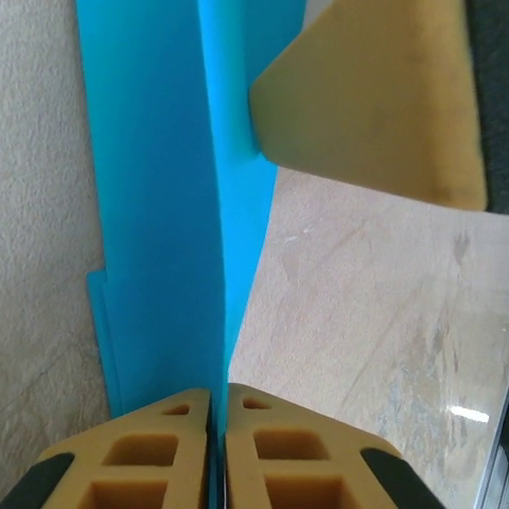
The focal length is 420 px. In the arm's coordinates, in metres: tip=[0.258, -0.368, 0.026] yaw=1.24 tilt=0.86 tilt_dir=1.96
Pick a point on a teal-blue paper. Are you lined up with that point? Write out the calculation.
Teal-blue paper: at (185, 177)
Going straight down, the gripper lands at: (187, 393)
Error right in the picture ≈ -0.012 m
Error up in the picture ≈ 0.049 m
Picture right, in the arm's axes = (cos(yaw), sin(yaw)) = (cos(1.24), sin(1.24)) = (0.325, 0.946)
Picture up, in the arm's axes = (-sin(yaw), cos(yaw)) = (-0.946, 0.325)
Move = error right × picture right + error up × picture up = -0.012 × (0.325, 0.946) + 0.049 × (-0.946, 0.325) = (-0.050, 0.005) m
New position = tip + move = (0.258, -0.368) + (-0.050, 0.005) = (0.208, -0.363) m
Length of the move = √((-0.050)² + 0.005²) = 0.050 m
Lined up (within 0.02 m)? 0.050 ≥ 0.02, so no
